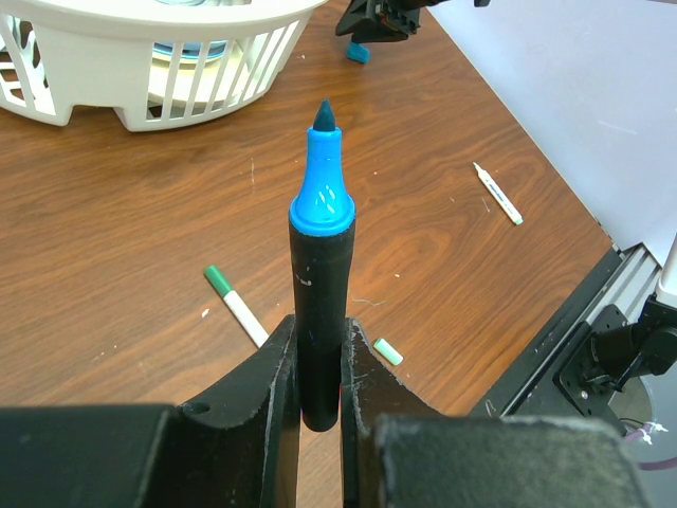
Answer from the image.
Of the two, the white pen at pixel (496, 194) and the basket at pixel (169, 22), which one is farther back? white pen
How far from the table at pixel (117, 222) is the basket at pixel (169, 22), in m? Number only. 0.172
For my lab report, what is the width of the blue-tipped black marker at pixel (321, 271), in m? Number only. 0.014
